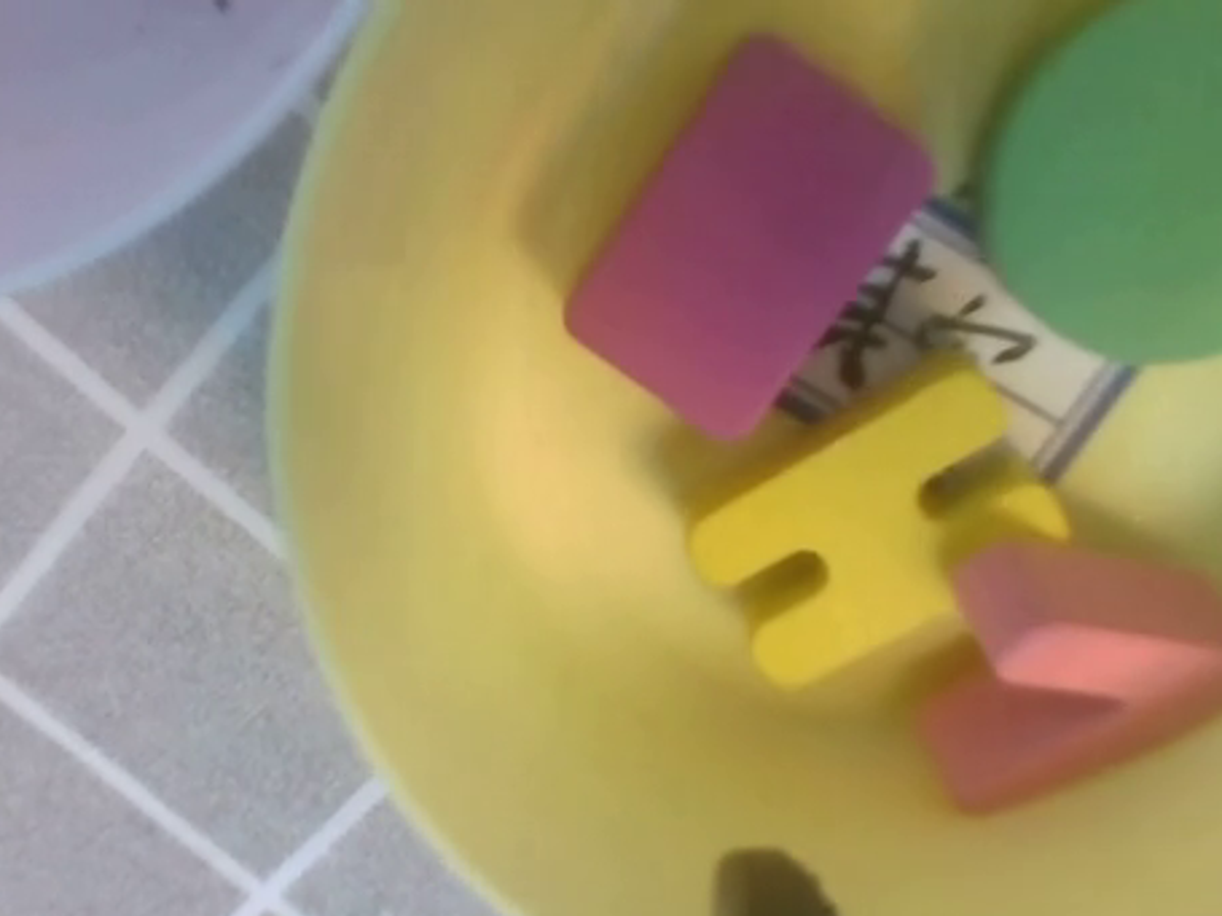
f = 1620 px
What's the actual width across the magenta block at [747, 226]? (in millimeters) 23 millimeters
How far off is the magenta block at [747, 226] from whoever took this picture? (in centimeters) 15.7 centimeters
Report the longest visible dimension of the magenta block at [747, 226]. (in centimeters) 3.3 centimeters
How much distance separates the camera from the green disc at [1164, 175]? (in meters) 0.152 meters
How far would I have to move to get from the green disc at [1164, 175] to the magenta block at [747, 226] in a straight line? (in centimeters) 3.8 centimeters
